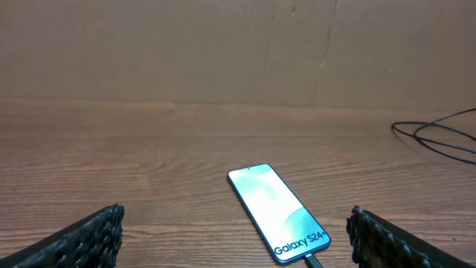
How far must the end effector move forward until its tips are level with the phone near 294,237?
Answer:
0.128 meters.
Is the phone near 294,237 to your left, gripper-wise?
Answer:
No.
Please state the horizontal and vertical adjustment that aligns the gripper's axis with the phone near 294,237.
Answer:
0.066 meters right, 0.157 meters down.
